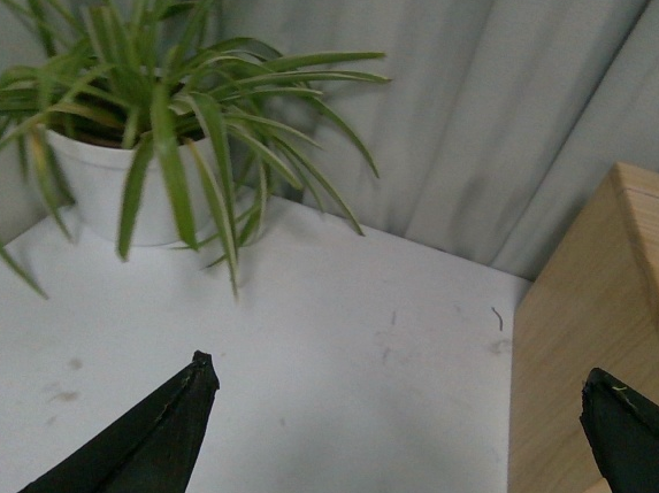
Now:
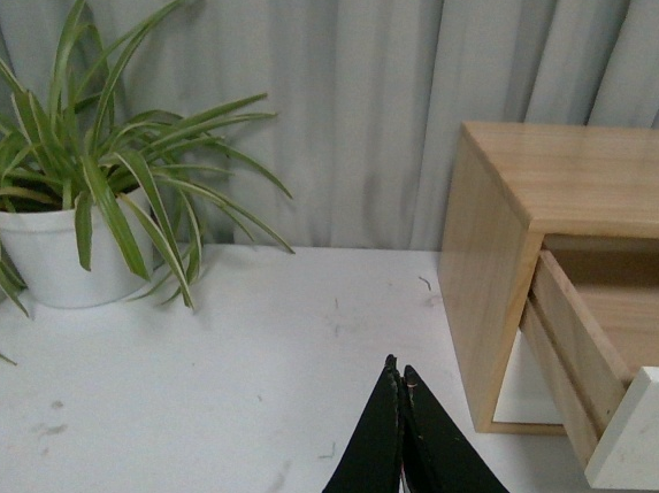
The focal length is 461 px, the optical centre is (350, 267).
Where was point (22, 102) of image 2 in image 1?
[97, 16]
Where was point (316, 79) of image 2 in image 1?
[450, 51]
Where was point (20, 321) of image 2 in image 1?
[62, 243]
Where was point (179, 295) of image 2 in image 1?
[226, 262]
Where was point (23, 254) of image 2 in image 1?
[74, 180]
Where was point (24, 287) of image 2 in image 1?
[75, 203]
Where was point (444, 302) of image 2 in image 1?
[513, 353]
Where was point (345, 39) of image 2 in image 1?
[504, 12]
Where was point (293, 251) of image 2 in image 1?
[363, 232]
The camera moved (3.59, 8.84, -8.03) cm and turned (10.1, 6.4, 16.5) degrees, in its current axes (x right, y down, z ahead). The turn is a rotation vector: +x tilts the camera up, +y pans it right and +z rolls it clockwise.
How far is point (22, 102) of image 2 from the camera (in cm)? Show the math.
Same point in image 1: (97, 16)
Lens distortion: small
Corrected for the turn = (97, 16) rotated by (-10.1, -6.4, -16.5) degrees = (-7, 185)
Shift in y = 185 - 102 = 83 px
Pixels from centre = 185 - 267 = -82 px
Depth = (focal length * move down - pixels from centre * move ahead) / shift = (461 * 8.84 - (-82) * (-8.03)) / 83 = (4075.24 - 658.46) / 83 = 3416.78 / 83 = 41.2 cm
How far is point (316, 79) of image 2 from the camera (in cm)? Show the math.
Same point in image 1: (450, 51)
Lens distortion: small
Corrected for the turn = (450, 51) rotated by (-10.1, -6.4, -16.5) degrees = (344, 134)
Shift in y = 134 - 79 = 55 px
Pixels from centre = 134 - 267 = -133 px
Depth = (focal length * move down - pixels from centre * move ahead) / shift = (461 * 8.84 - (-133) * (-8.03)) / 55 = (4075.24 - 1067.99) / 55 = 3007.25 / 55 = 54.7 cm
